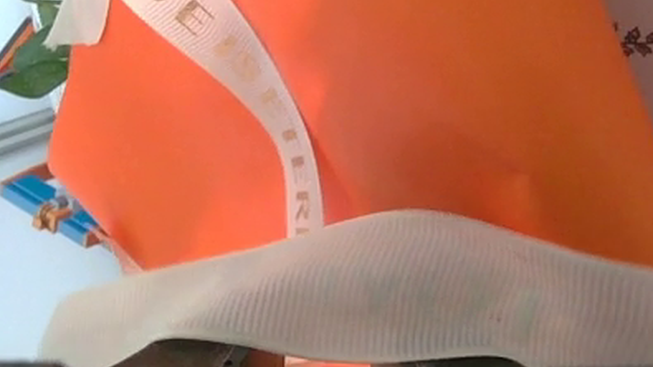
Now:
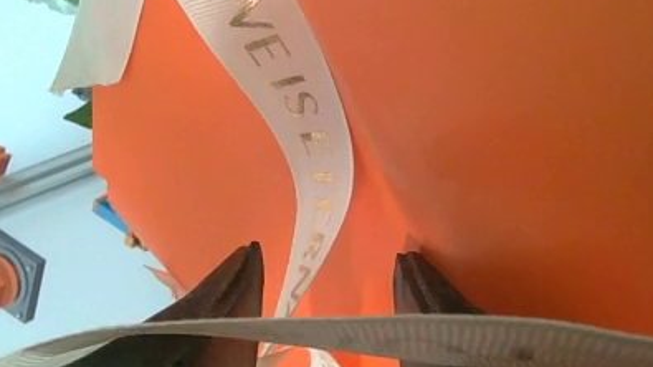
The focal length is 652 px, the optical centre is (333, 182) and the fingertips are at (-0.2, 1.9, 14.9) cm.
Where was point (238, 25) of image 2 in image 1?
out of view
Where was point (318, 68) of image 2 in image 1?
[245, 28]
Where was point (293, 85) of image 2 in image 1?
[230, 47]
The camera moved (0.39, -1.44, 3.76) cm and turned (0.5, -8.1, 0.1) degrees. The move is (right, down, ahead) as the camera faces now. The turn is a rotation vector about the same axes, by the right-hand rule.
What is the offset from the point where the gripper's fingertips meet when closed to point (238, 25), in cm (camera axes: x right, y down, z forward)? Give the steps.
Match in image 1: out of view, so can't triangulate
Depth by eye ≈ 14.9 cm
Right of the camera = (x − centre x) × depth / focal length = (238 − 333) × 14.9 / 652 = -2.2 cm
Down from the camera = (y − centre y) × depth / focal length = (25 − 182) × 14.9 / 652 = -3.6 cm
Offset = (right, down, depth) − fingertips = (-2.2, -3.6, 14.9) − (-0.2, 1.9, 14.9) = (-2.0, -5.5, 0.0) cm
Would the fingertips close on that exact spot? no
